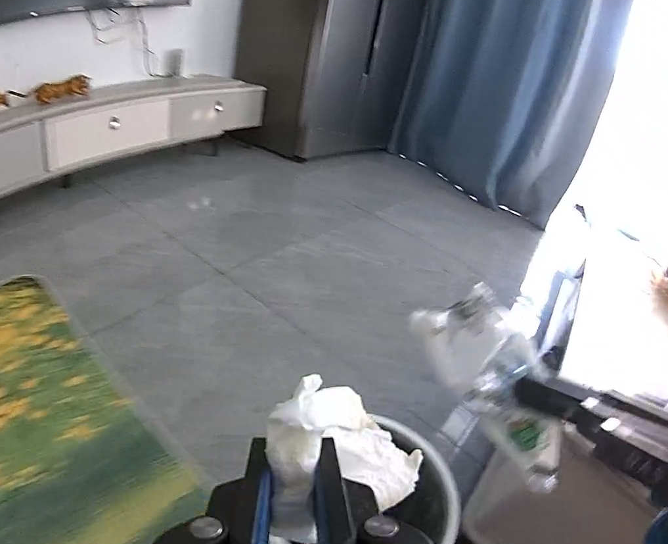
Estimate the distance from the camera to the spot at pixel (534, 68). 1.81 m
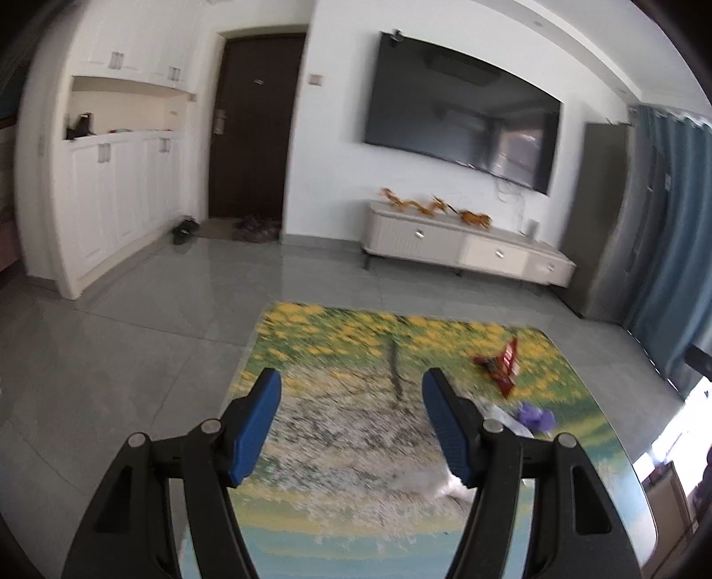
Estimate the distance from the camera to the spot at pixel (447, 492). 0.21 m
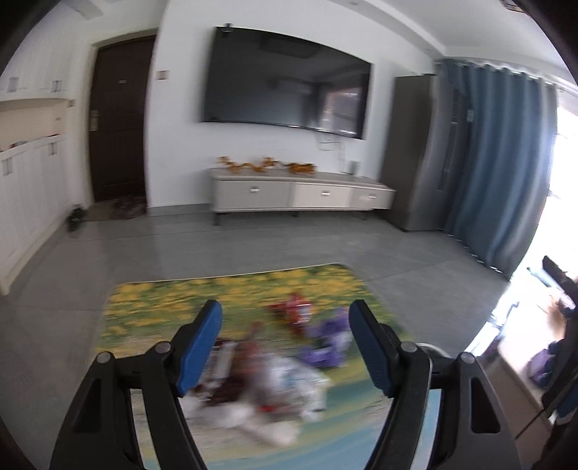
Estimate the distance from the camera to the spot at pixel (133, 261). 1.17 m
